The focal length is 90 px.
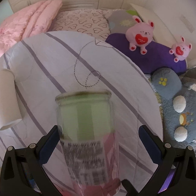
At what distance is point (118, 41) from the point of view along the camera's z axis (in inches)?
13.85

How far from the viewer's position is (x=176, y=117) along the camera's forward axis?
1.277 feet

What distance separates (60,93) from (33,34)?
68.2 centimetres

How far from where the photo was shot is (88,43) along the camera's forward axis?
6.40 inches

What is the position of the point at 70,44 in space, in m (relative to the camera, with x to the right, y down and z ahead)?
(-0.054, -0.108, 0.159)

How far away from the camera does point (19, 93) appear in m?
0.130

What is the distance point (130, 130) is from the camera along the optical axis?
0.138 meters

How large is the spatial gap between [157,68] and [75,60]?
1.638 feet

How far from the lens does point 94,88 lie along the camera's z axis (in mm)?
146

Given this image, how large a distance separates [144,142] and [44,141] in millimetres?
105

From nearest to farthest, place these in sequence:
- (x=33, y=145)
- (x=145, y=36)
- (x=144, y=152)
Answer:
(x=33, y=145)
(x=144, y=152)
(x=145, y=36)

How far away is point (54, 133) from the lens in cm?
8.7

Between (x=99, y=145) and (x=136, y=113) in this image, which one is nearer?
(x=99, y=145)

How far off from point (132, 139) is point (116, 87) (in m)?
0.092

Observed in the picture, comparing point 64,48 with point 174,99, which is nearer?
point 64,48

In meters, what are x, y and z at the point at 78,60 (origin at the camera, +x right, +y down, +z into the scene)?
(-0.035, -0.066, 0.153)

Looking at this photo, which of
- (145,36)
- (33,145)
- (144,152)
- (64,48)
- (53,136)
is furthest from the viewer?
(145,36)

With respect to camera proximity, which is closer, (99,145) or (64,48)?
(99,145)

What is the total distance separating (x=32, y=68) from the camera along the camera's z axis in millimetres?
142

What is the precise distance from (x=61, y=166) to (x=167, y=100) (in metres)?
0.601

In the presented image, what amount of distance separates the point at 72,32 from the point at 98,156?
0.230 meters

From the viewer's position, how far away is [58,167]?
114 millimetres

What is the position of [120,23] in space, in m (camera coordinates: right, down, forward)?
(0.199, -0.665, 0.608)
